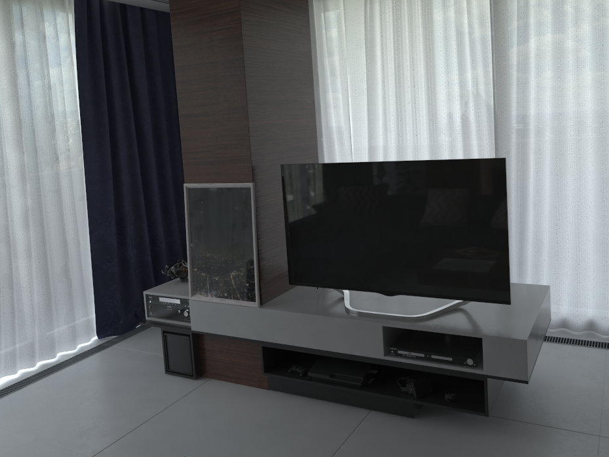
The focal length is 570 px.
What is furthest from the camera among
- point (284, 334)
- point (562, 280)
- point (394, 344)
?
point (562, 280)

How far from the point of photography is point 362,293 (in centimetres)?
341

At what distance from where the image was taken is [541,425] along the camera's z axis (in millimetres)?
2849

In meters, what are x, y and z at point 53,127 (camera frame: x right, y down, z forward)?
(-1.74, -0.69, 3.93)

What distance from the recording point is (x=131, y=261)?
4642 millimetres

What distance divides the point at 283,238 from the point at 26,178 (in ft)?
5.84

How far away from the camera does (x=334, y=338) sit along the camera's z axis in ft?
10.0

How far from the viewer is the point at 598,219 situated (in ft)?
12.2

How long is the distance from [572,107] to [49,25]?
3594mm

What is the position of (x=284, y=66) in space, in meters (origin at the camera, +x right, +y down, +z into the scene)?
(-0.12, -0.99, 3.43)

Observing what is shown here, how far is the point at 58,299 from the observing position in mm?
4136

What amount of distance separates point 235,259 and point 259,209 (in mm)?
318

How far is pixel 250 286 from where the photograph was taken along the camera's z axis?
130 inches

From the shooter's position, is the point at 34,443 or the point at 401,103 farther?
the point at 401,103

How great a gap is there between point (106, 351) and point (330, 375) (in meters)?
1.88

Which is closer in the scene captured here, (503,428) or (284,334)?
(503,428)

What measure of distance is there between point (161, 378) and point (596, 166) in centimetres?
306

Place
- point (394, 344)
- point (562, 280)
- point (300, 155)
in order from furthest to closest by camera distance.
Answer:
point (562, 280), point (300, 155), point (394, 344)

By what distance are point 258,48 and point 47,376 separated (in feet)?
8.19

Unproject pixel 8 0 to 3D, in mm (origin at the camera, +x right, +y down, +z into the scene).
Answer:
(-1915, -1470, 3597)

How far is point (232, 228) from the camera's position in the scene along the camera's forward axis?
3.30m

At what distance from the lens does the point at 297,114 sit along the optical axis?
3595 mm

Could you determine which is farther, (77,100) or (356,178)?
(77,100)
